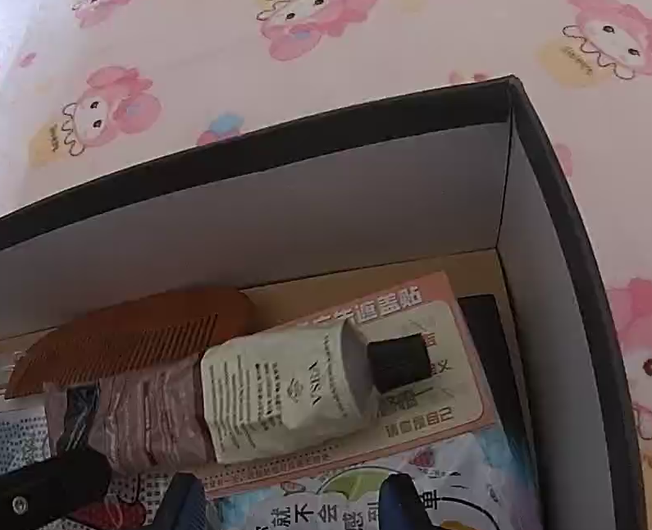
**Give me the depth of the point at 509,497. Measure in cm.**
Close to 13.1 centimetres.

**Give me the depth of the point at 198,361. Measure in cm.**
Close to 16.8 centimetres.

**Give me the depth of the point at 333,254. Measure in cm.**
Close to 18.5 centimetres.

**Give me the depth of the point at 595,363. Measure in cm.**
Close to 9.4 centimetres.

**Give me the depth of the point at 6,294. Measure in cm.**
Close to 18.3 centimetres.

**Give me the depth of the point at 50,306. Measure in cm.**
Close to 19.5 centimetres.

